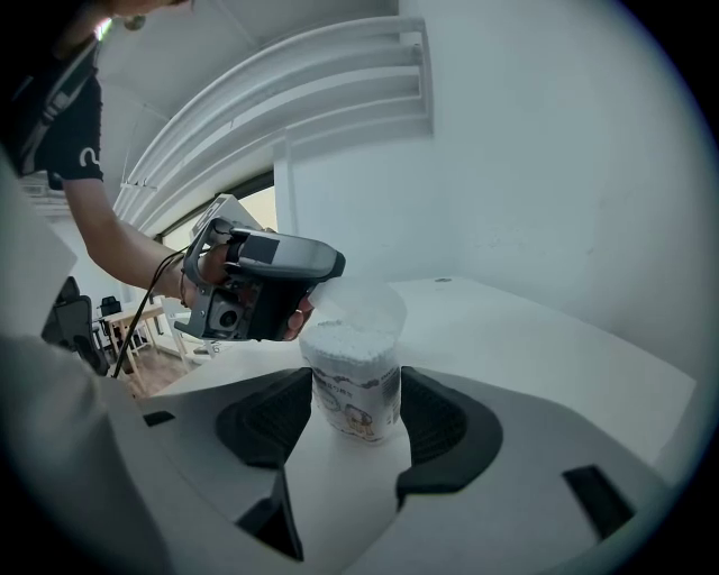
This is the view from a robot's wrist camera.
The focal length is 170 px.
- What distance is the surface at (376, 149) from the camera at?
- 87 centimeters
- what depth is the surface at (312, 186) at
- 97 centimeters
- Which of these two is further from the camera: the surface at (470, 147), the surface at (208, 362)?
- the surface at (470, 147)
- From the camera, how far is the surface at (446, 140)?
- 64 centimeters
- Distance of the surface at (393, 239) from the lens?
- 94 centimeters
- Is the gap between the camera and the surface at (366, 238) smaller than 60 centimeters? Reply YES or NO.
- NO
